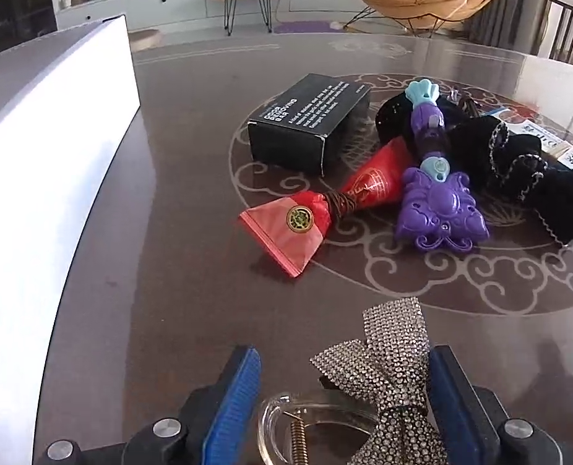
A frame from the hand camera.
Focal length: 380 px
is the surface at (387, 38) behind the surface at (434, 230) depth-wise
Answer yes or no. Answer: yes
The surface at (366, 12) vs the surface at (128, 281), which is nearer the lens? Answer: the surface at (128, 281)
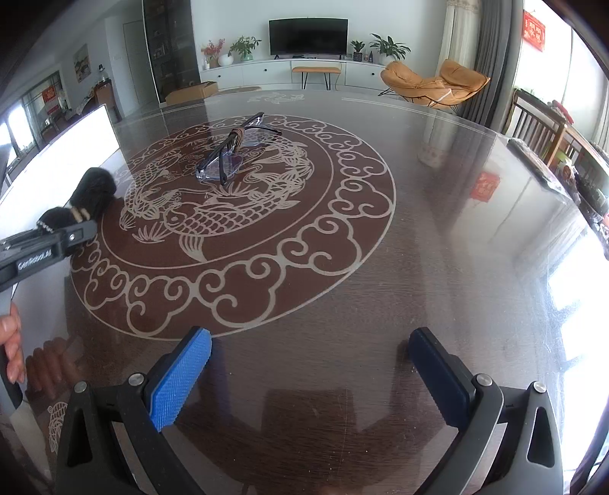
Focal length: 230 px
is the surface at (353, 97) behind the surface at (315, 278) depth-wise
Answer yes or no. Answer: yes
The surface at (417, 284) vs the surface at (254, 454), which is nearer the lens? Answer: the surface at (254, 454)
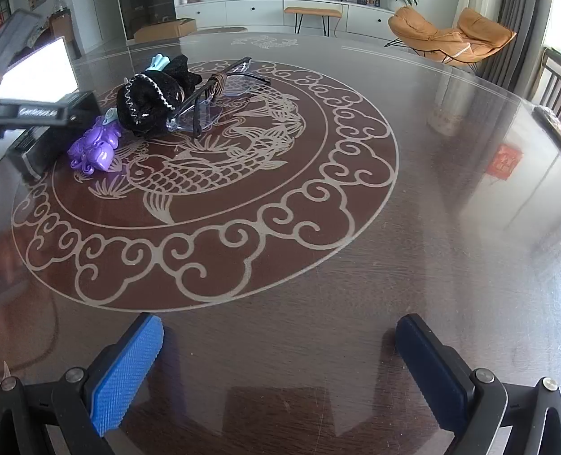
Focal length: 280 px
is the surface at (139, 24) behind the surface at (192, 366) depth-wise
Answer yes or no. Answer: yes
The surface at (176, 302) vs the surface at (410, 347), which is nearer the lens? Answer: the surface at (410, 347)
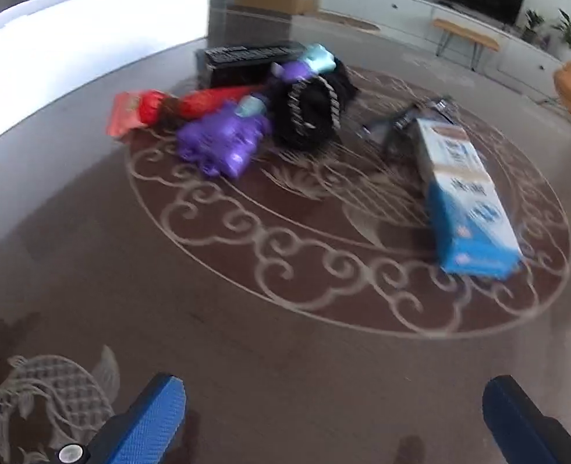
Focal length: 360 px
is the surface at (174, 232) behind the surface at (269, 71) depth-wise
Answer yes or no. Answer: no
The surface at (150, 368) vs the surface at (125, 193), which is nearer the lens? Answer: the surface at (150, 368)
